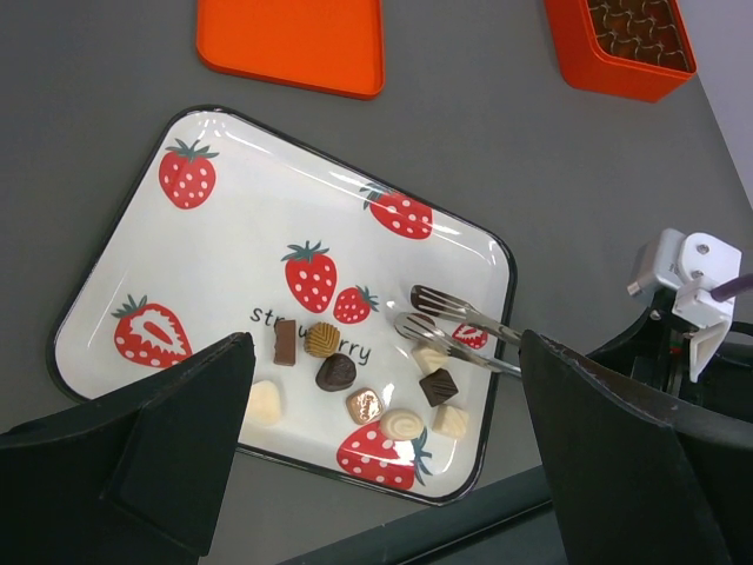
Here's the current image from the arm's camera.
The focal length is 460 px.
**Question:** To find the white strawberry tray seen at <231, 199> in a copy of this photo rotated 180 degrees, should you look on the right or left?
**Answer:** Right.

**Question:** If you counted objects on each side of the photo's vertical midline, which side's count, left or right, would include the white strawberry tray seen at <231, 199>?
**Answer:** Left.

